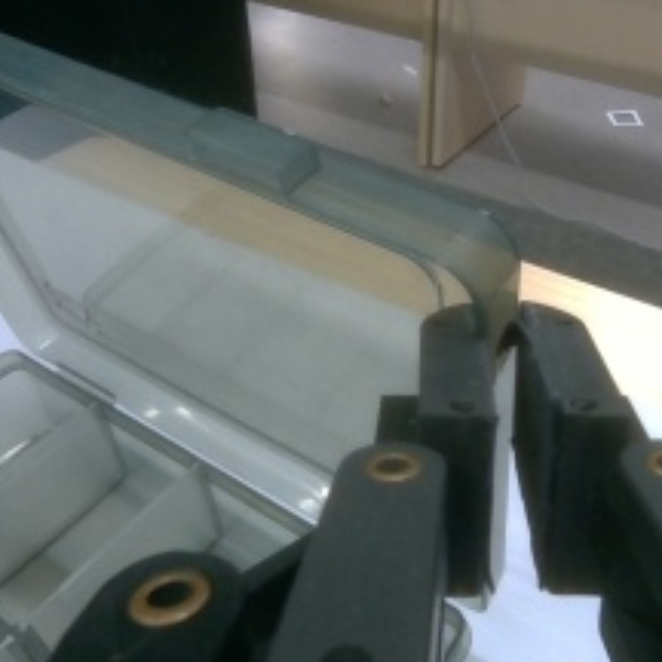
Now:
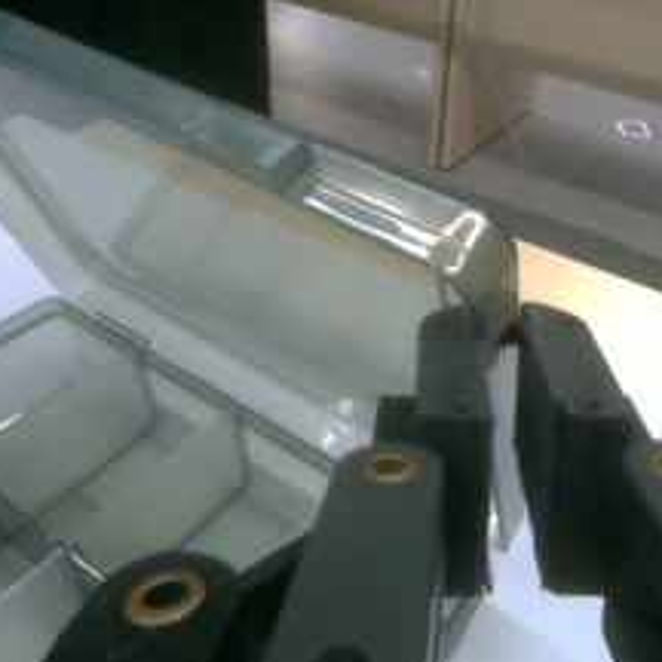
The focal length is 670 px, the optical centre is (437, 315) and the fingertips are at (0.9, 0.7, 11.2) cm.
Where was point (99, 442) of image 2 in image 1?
[64, 501]
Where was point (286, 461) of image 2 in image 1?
[256, 517]
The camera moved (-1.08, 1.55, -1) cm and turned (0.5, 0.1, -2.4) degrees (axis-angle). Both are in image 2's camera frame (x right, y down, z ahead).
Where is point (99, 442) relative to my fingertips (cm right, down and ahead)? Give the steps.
Match in image 1: (64, 501)
Lens distortion: small
Without the rotation = (64, 501) rotated by (-0.5, -0.1, 2.4) degrees = (54, 492)
Disparity in y = 492 − 442 = 50 px
Pixels from centre = 492 − 315 = 177 px
Depth = (focal length × move down − pixels from centre × move ahead) / disparity = (670 × 1.55 − 177 × (-1)) / 50 = (1038.5 − (-177)) / 50 = 1215.5 / 50 = 24.3 cm
Right of the camera = (x − centre x) × depth / focal length = (99 − 437) × 24.3 / 670 = -12.3 cm
Down from the camera = (y − centre y) × depth / focal length = (442 − 315) × 24.3 / 670 = 4.6 cm
From the fingertips = (right, down, depth) − fingertips = (-12.3, 4.6, 24.3) − (0.9, 0.7, 11.2) = (-13.2, 3.9, 13.1) cm
Between the fingers? no
